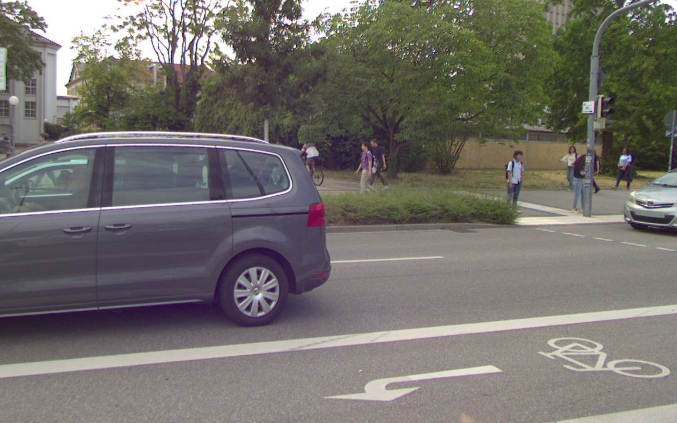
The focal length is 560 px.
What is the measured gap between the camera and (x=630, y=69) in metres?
29.8

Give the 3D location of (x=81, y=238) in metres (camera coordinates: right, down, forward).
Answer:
(-2.08, 0.22, 4.32)

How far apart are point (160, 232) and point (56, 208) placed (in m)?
1.12

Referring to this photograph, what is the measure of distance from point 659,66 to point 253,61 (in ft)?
79.0

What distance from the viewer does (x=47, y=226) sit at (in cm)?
419

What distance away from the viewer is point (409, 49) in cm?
1860

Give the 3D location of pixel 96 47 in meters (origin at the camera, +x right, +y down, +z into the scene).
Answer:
(-20.69, -13.47, 44.61)

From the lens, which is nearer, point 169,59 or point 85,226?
point 85,226

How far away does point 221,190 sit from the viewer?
16.3 feet

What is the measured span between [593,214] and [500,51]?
19.9 feet

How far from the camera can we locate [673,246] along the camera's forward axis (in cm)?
1113

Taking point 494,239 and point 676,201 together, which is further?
point 676,201

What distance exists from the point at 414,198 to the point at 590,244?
12.4 feet

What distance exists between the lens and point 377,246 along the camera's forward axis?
387 inches

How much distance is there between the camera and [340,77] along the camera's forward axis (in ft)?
73.6

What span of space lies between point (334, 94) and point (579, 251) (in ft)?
43.7

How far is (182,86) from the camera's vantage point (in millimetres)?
40766

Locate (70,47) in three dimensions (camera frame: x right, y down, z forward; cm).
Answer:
(-2259, -1330, 4370)

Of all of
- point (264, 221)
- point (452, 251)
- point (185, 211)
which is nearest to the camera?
point (185, 211)

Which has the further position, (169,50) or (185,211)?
(169,50)

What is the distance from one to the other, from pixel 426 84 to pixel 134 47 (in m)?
27.1

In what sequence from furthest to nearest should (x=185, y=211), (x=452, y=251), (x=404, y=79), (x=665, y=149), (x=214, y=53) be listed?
(x=665, y=149) > (x=404, y=79) > (x=214, y=53) > (x=452, y=251) > (x=185, y=211)

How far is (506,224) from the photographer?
1372 centimetres
